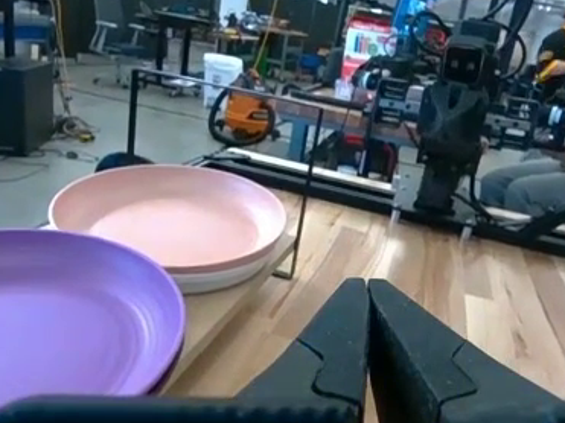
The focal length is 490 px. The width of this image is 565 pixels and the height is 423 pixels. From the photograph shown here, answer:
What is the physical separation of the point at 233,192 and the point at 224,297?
163 mm

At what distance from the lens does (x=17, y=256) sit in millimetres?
351

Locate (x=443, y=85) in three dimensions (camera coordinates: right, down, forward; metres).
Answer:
(0.189, -0.147, 0.561)

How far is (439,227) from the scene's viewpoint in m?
0.726

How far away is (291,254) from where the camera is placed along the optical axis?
575 millimetres

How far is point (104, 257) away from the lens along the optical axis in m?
0.358

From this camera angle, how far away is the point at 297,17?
15.331 feet

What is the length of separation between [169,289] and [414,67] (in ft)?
5.381

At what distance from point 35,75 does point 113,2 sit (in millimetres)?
2221

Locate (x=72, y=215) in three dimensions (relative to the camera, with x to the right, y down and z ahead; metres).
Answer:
(-0.179, 0.003, 0.438)

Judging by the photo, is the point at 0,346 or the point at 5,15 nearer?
the point at 0,346

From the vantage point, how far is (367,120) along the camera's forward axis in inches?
67.02

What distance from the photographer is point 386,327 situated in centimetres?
8.0

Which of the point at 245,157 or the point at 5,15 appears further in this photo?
the point at 5,15

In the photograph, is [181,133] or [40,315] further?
[181,133]

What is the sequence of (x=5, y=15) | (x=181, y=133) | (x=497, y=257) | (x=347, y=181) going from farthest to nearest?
(x=181, y=133), (x=5, y=15), (x=347, y=181), (x=497, y=257)

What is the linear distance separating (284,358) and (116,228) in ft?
1.391

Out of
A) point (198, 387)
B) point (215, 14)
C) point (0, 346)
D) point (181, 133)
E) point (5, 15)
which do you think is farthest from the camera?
point (215, 14)

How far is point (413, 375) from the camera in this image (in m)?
0.066

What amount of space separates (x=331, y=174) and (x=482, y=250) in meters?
0.295

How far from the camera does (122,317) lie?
13.28 inches

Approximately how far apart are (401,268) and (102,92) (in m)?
5.309

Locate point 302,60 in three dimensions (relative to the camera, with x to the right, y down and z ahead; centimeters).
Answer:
(20.0, -144.4, 471.3)
